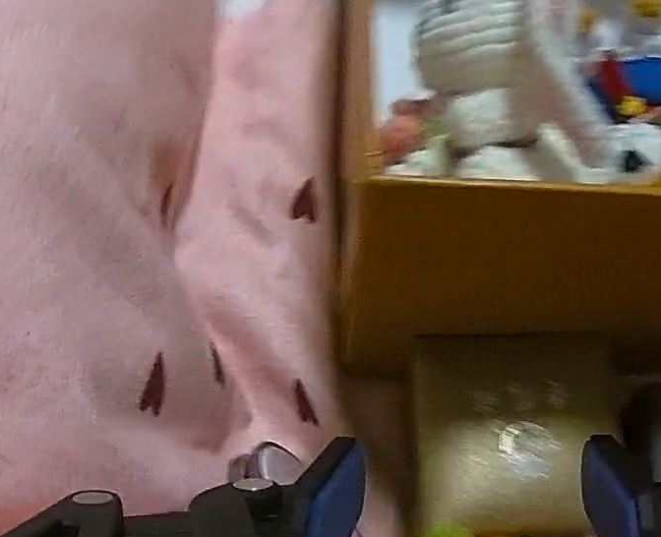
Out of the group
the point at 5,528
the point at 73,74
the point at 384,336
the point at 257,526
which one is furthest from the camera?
the point at 384,336

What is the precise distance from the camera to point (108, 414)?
15.7cm

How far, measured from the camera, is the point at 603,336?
19.8cm

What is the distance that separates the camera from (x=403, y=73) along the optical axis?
0.933ft

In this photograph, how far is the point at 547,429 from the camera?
0.610 ft

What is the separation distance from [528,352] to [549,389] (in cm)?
1.2

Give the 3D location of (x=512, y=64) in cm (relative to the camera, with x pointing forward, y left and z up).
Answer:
(19.1, -4.8, 5.6)

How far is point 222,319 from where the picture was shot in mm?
224

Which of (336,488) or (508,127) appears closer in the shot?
(336,488)

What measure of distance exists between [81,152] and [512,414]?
0.127 meters

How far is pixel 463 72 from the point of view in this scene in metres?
0.202

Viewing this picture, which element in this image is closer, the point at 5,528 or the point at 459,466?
the point at 5,528

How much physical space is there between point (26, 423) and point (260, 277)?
10.4cm

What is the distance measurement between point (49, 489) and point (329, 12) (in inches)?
8.16

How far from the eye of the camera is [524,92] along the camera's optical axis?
19.0 cm

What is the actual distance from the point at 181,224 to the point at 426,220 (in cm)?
11.3

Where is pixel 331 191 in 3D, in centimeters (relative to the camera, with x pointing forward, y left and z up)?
(25.1, 0.0, 2.6)

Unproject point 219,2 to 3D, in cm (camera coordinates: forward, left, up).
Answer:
(28.3, 4.7, 10.6)

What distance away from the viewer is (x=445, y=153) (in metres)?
0.200

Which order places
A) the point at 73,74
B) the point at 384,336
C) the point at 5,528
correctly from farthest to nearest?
1. the point at 384,336
2. the point at 73,74
3. the point at 5,528

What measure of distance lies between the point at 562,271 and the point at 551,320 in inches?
1.06

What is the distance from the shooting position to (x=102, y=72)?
180 mm
